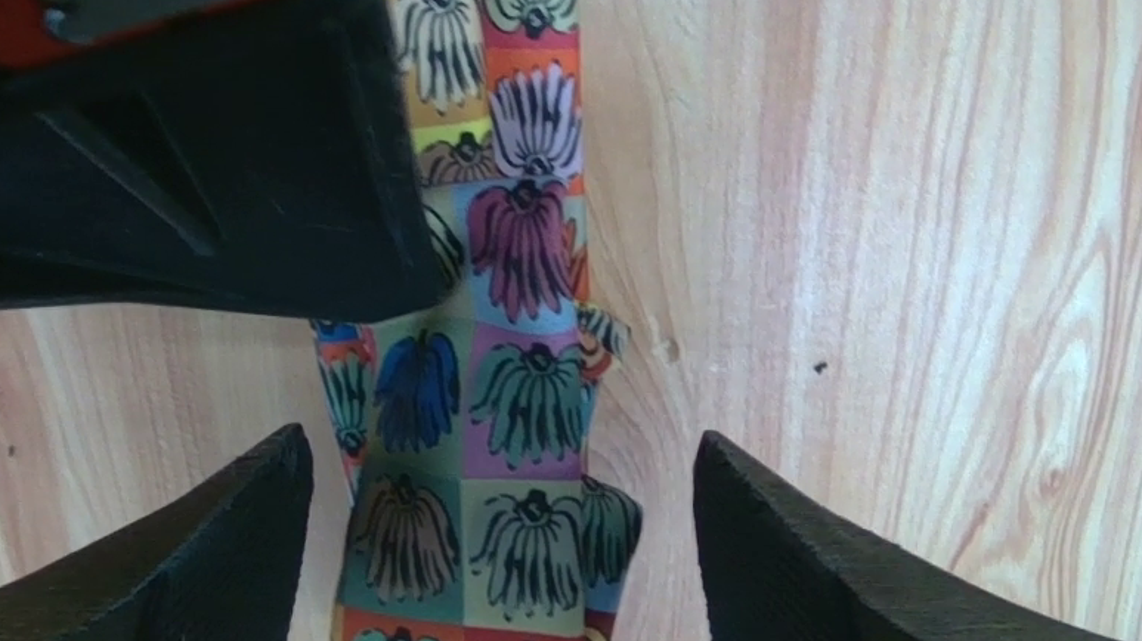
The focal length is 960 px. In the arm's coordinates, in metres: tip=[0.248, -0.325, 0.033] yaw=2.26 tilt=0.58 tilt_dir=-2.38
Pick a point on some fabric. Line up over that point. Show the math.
Fabric: at (488, 535)
Spot straight below the gripper: (500, 458)
Offset right in the image: about -0.001 m
Offset up in the image: about -0.002 m
Image right, in the arm's axes = (cos(yaw), sin(yaw)) = (cos(2.26), sin(2.26)) = (-0.636, 0.772)
Image up, in the arm's axes = (-sin(yaw), cos(yaw)) = (-0.772, -0.636)
Move = offset right * image right + offset up * image up = -0.001 * (-0.636, 0.772) + (-0.002) * (-0.772, -0.636) = (0.002, 0.001) m
Goal = tip + move = (0.248, -0.325) + (0.002, 0.001) = (0.250, -0.324) m
Length of the move = sqrt(0.002^2 + 0.001^2) = 0.002 m
Lined up already (within 0.02 m)? 0.002 < 0.02, so yes
